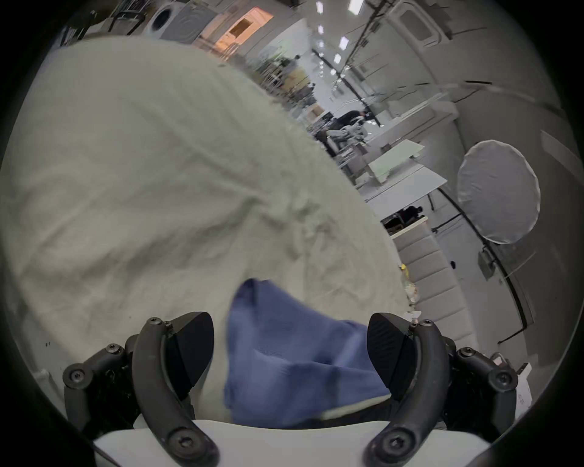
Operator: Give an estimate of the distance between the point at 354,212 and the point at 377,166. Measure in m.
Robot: 4.075 m
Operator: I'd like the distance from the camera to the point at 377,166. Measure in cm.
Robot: 381.4 cm
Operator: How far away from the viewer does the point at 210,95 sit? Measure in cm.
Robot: 25.2 cm
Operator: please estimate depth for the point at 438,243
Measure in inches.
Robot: 38.9 in
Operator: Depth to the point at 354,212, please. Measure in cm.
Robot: 61.3 cm
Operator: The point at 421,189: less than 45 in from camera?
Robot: No
